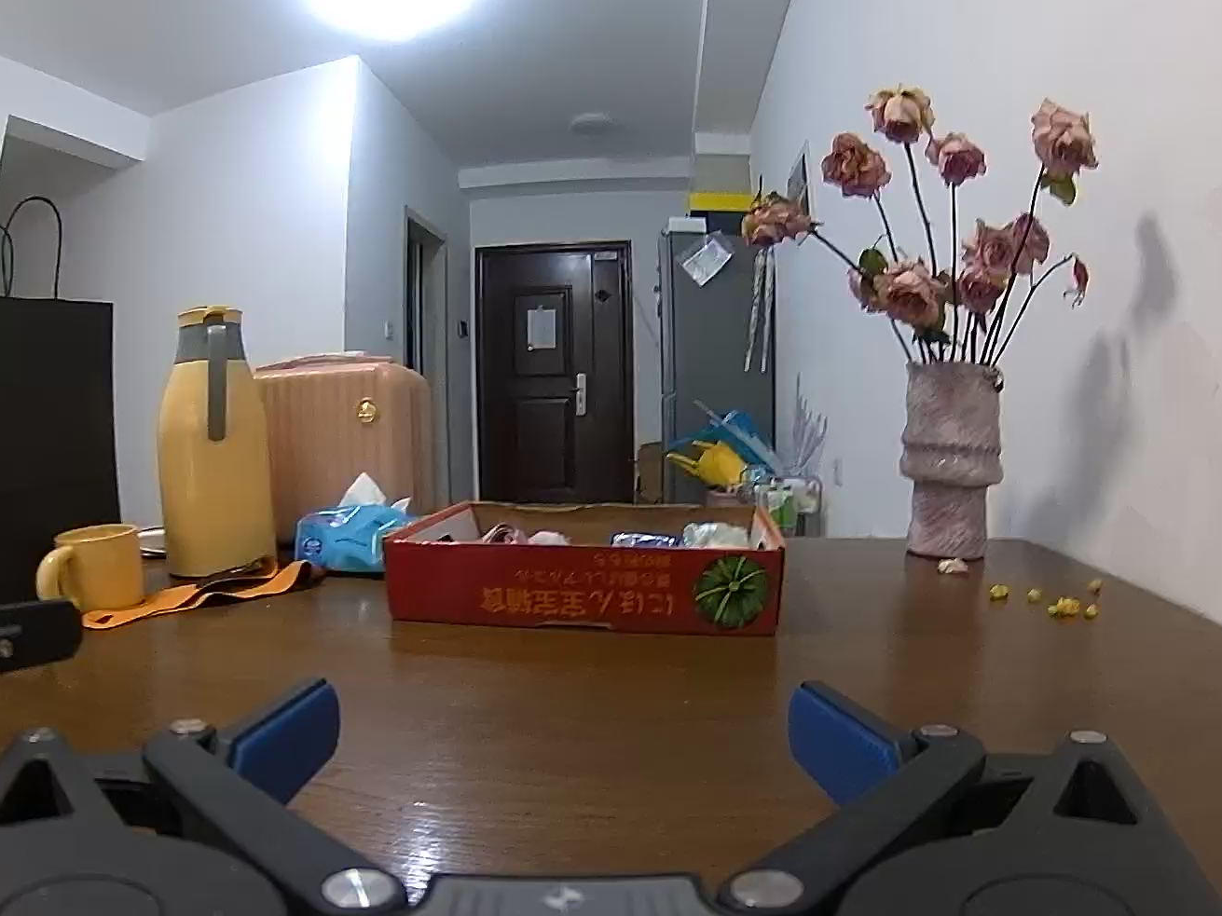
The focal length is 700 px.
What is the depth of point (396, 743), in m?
0.357
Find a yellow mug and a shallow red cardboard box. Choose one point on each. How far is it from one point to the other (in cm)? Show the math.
Yellow mug: pixel (90, 567), depth ≈ 54.9 cm
Shallow red cardboard box: pixel (443, 580), depth ≈ 55.5 cm
Offset in the image plane ≈ 35.4 cm
Depth offset = 55.5 - 54.9 = 0.6 cm
Distance = sqrt(offset in the image plane^2 + depth offset^2) = sqrt(35.4^2 + 0.6^2) = 35.4 cm
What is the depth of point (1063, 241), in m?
0.701
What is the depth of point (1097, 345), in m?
0.656
